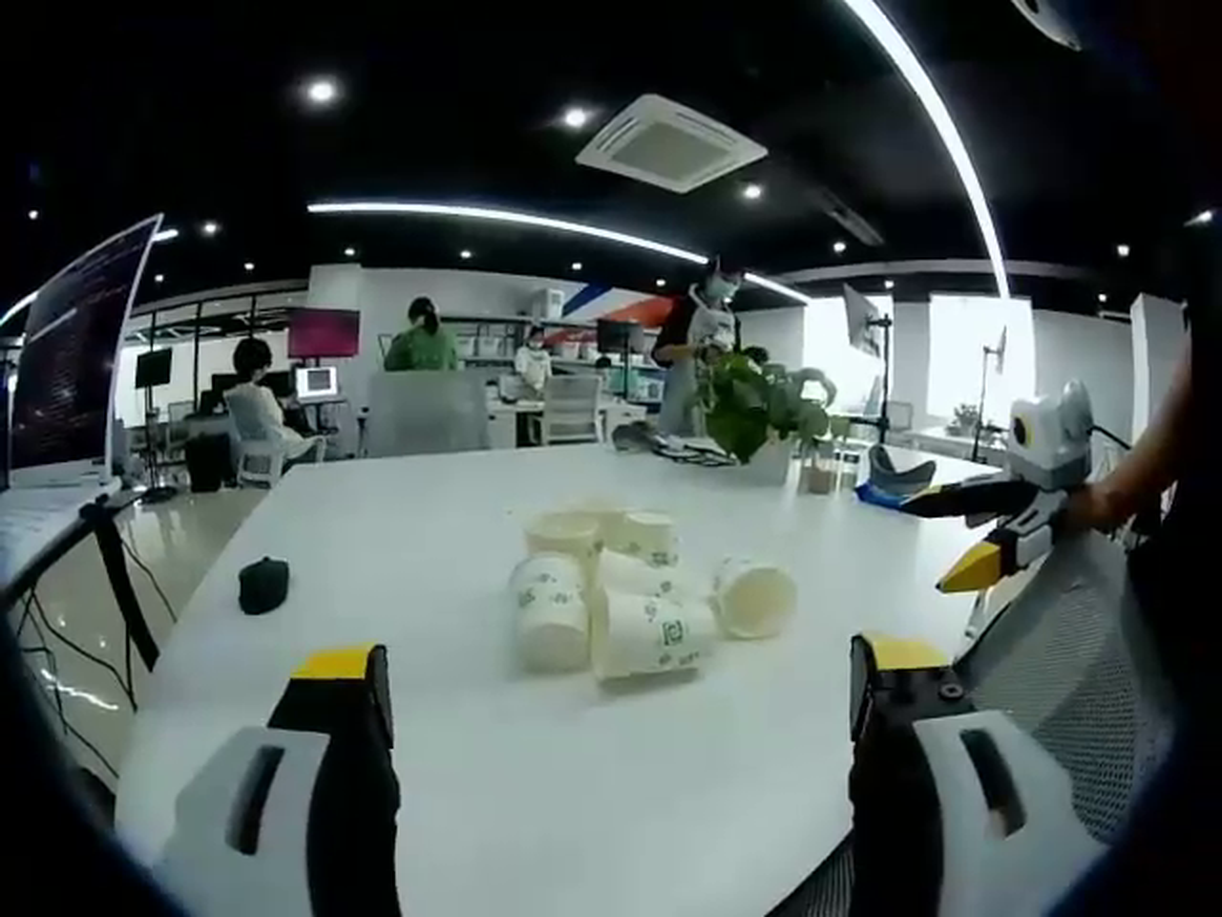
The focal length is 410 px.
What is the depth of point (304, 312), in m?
2.09
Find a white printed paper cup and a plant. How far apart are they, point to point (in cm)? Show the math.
White printed paper cup: at (642, 535), depth ≈ 39.2 cm
Plant: at (753, 405), depth ≈ 82.3 cm
Difference across the image ≈ 32.1 cm
Depth difference = 82.3 − 39.2 = 43.1 cm
Total distance = √(difference across the image² + depth difference²) = √(32.1² + 43.1²) = 53.7 cm
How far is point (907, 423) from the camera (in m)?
3.71
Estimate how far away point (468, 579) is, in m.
0.42
